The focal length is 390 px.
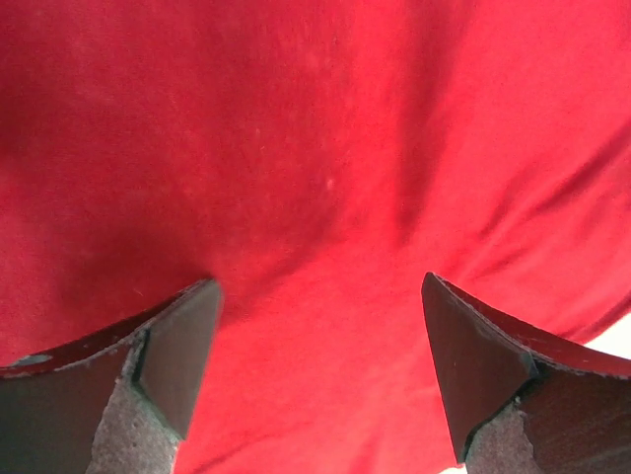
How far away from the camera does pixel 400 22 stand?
0.133 meters

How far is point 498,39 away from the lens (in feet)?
0.502

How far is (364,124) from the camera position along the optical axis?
14.7 centimetres

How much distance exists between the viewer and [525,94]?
0.561ft

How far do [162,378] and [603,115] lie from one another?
234 mm

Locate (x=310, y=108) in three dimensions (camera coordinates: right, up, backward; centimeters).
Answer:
(-0.4, 4.6, -13.5)

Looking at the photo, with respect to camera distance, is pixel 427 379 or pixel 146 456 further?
pixel 427 379

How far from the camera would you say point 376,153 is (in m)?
0.155

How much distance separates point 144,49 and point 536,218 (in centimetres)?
20.6

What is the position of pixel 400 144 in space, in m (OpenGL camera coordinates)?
(0.032, 0.038, -0.157)

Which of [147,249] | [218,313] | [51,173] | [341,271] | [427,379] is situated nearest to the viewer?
[51,173]

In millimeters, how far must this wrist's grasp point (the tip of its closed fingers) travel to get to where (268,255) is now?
23

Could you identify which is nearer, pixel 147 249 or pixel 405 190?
pixel 147 249

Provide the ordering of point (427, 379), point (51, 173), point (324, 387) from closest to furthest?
point (51, 173) < point (324, 387) < point (427, 379)

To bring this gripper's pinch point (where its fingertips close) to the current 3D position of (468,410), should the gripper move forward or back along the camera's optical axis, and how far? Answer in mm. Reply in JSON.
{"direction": "back", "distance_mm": 47}

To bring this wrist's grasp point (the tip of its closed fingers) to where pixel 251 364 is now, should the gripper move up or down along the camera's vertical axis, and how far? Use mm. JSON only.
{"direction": "down", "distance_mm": 39}

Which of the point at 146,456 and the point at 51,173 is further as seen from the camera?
the point at 51,173

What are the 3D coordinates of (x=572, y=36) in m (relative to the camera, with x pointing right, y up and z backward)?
(0.110, 0.089, -0.167)

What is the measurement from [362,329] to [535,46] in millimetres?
150

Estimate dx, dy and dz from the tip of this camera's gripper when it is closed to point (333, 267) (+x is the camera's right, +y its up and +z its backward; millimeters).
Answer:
(7, 6, -23)

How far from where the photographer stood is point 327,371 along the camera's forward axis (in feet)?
0.660

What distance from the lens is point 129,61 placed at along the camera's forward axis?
0.357 ft

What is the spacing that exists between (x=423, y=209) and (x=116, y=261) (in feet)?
0.420

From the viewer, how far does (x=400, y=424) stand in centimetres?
25.7

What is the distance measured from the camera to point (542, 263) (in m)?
0.238

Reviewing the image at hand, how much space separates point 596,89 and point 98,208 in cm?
22.6

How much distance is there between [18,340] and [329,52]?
14.3 centimetres
